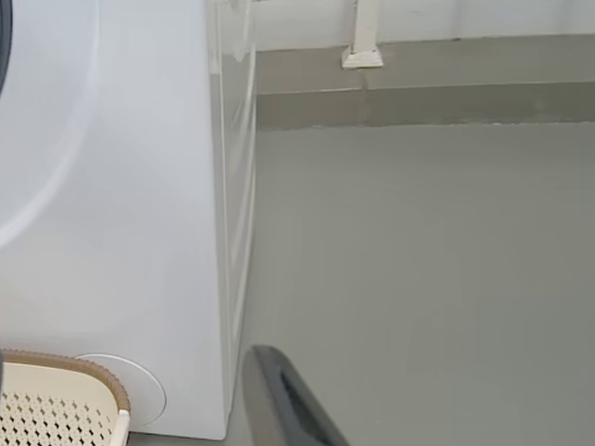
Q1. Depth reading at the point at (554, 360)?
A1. Looking through the camera, the point at (554, 360) is about 77.1 cm away.

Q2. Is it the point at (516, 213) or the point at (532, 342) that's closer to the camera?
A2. In the comparison between the point at (516, 213) and the point at (532, 342), the closer to the camera is the point at (532, 342).

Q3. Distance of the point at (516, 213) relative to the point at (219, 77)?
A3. A string stretched from the point at (219, 77) to the point at (516, 213) would measure 70.3 cm.

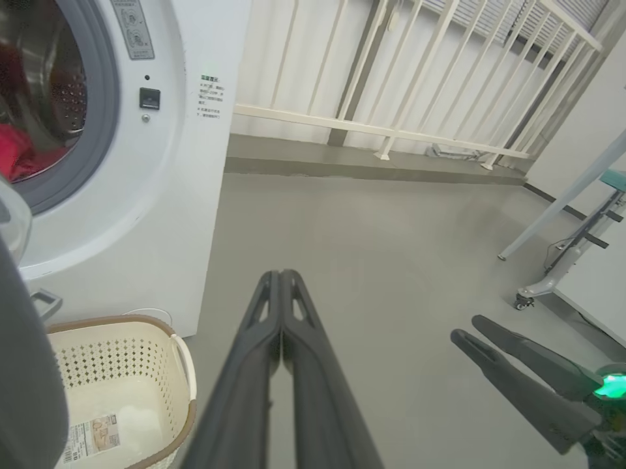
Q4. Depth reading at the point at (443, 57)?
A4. Looking through the camera, the point at (443, 57) is about 182.1 cm away.

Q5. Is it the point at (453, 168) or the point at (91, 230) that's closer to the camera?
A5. In the comparison between the point at (453, 168) and the point at (91, 230), the closer to the camera is the point at (91, 230).

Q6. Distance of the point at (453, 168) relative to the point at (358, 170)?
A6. A string stretched from the point at (358, 170) to the point at (453, 168) would measure 84.5 cm.

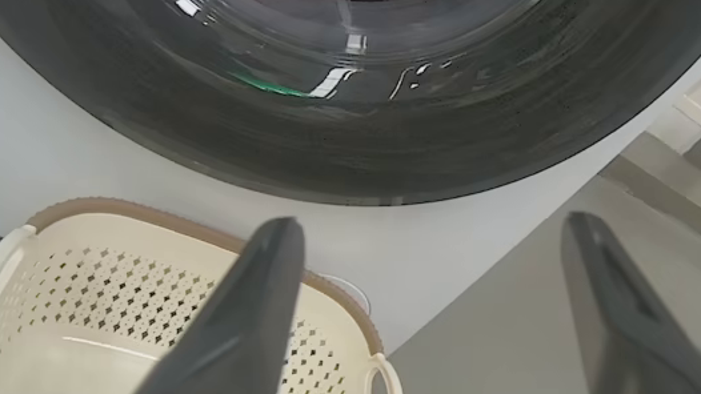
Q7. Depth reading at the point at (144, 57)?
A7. Looking through the camera, the point at (144, 57) is about 42.9 cm away.

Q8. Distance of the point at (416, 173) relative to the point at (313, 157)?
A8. A string stretched from the point at (313, 157) to the point at (416, 173) would measure 7.3 cm.

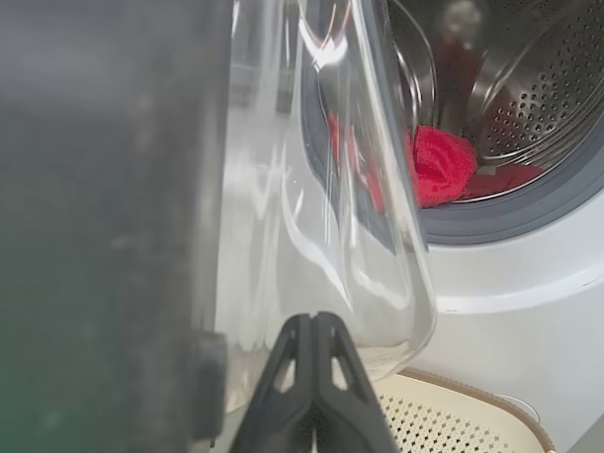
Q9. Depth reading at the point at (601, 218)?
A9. Looking through the camera, the point at (601, 218) is about 46.6 cm away.

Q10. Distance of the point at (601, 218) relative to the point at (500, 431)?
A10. A string stretched from the point at (500, 431) to the point at (601, 218) would measure 28.6 cm.

